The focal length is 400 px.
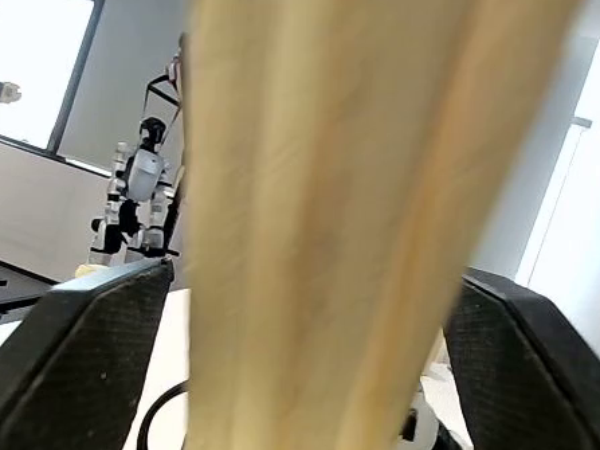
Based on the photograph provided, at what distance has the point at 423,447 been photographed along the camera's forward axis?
269 millimetres

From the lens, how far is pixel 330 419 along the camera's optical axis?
0.074 meters

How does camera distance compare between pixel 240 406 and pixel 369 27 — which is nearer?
pixel 369 27

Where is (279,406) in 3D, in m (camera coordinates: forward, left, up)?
(0.074, 0.004, -0.033)

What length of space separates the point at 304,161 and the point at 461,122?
22 mm

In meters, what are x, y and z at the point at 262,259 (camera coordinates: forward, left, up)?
(0.066, 0.006, -0.006)

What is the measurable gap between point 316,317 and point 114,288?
0.110 ft

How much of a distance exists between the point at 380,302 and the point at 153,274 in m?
0.048

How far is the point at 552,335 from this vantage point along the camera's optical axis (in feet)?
0.192

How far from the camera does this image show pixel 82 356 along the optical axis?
61mm

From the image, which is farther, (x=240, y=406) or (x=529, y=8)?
(x=240, y=406)

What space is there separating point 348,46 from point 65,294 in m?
0.057

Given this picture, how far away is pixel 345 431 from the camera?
0.076 m

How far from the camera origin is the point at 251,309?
0.071 metres

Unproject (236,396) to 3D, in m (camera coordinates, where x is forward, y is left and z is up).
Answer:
(0.078, 0.012, -0.033)

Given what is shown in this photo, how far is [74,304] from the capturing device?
0.063m

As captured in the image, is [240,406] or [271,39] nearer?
[271,39]

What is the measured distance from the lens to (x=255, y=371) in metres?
0.074

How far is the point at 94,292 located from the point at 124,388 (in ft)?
0.065

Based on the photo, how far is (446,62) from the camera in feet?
0.181
